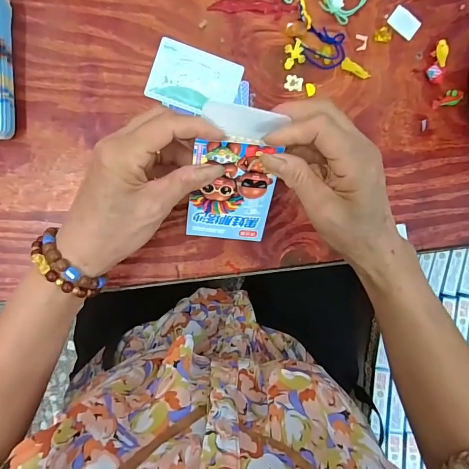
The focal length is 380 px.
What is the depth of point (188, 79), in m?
0.380
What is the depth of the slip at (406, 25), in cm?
40.7
